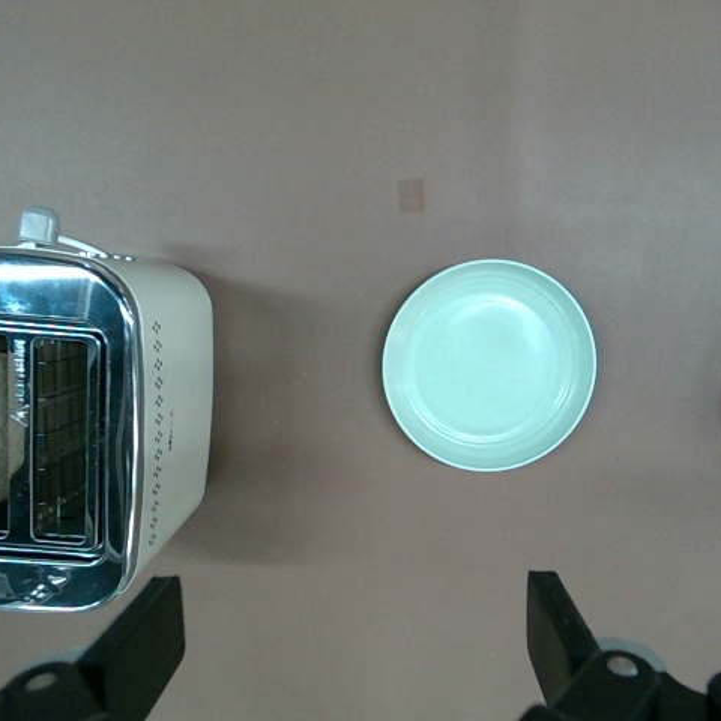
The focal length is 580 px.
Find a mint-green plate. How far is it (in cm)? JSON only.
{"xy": [488, 349], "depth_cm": 55.2}
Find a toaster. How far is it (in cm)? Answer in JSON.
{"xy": [105, 337], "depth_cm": 37.1}
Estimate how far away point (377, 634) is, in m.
0.60
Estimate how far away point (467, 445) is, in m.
0.56
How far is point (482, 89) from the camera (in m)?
0.53
